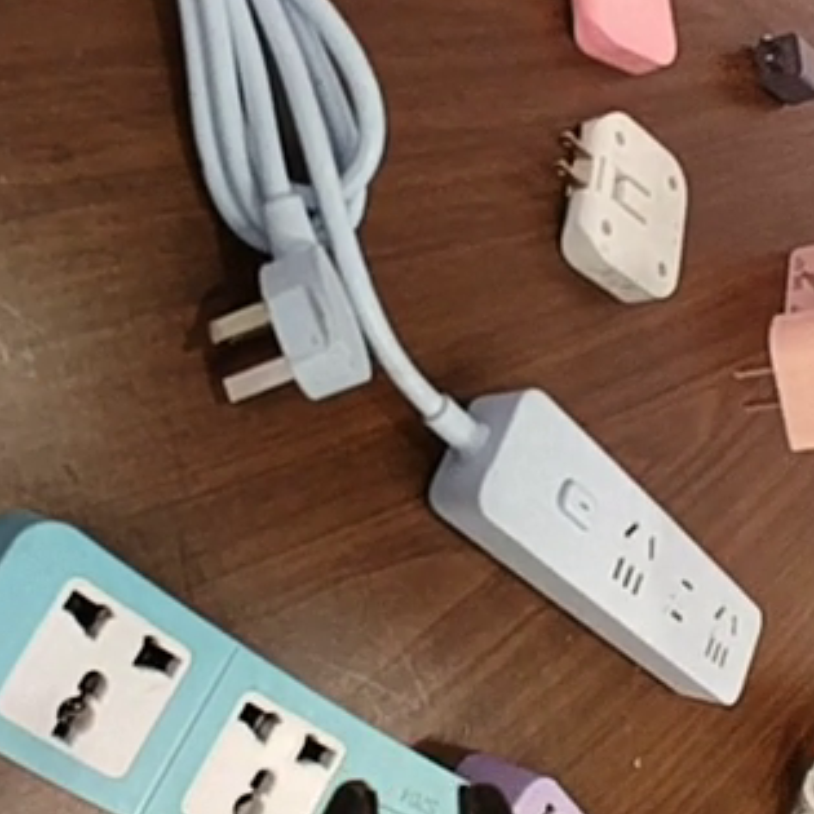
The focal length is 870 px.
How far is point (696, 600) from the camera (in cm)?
30.6
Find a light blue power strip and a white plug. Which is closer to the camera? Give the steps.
Light blue power strip: pixel (63, 660), depth: about 16.1 cm
White plug: pixel (626, 182), depth: about 31.9 cm
Comparison: 16.1 < 31.9
Answer: light blue power strip
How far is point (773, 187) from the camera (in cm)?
43.3
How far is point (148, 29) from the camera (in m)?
0.219
